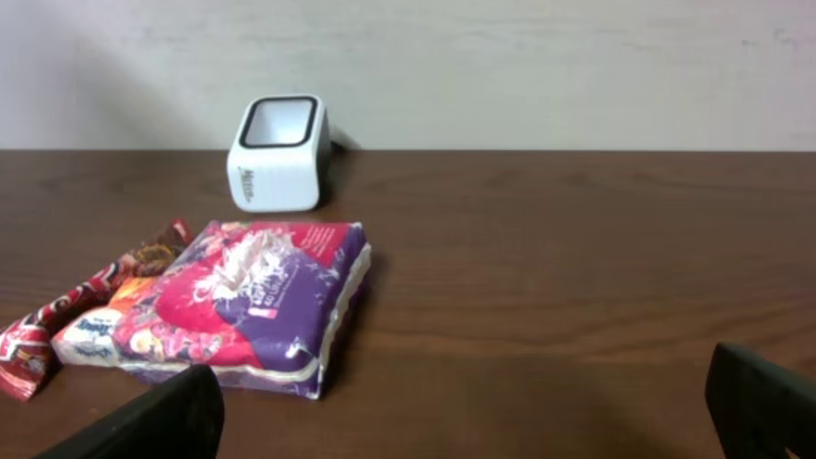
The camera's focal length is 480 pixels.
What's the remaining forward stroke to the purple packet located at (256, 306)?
about 0.16 m
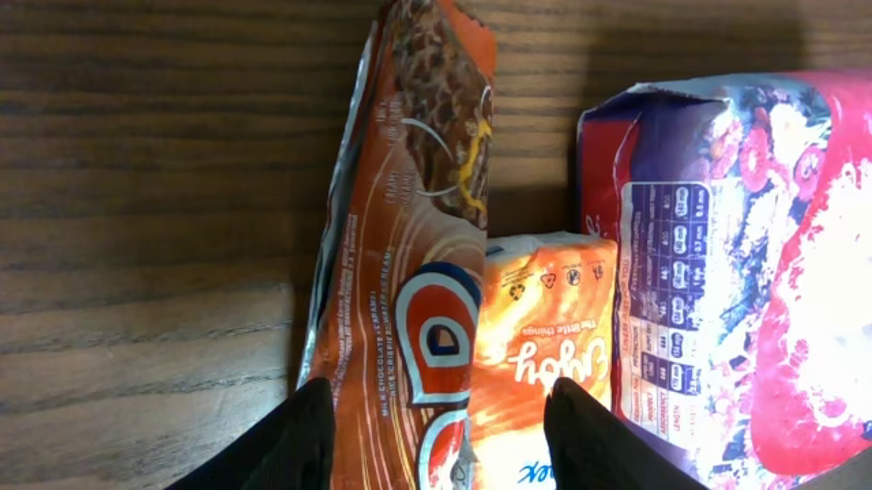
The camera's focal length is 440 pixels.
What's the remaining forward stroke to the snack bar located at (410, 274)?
about 0.02 m
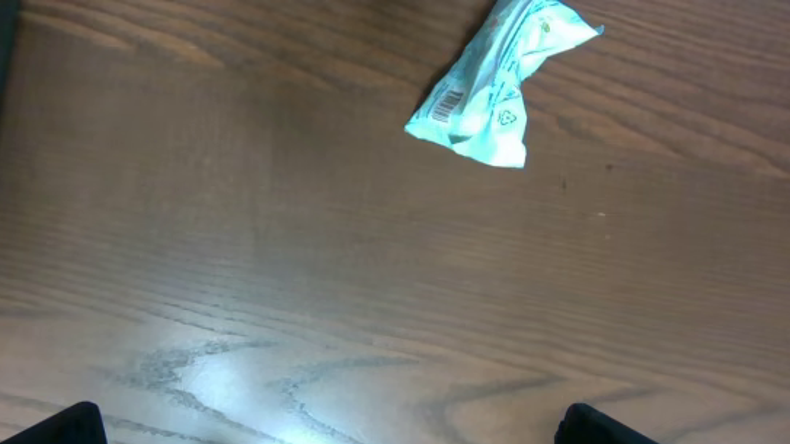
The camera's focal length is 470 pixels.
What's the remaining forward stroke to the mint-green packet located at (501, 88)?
about 0.24 m
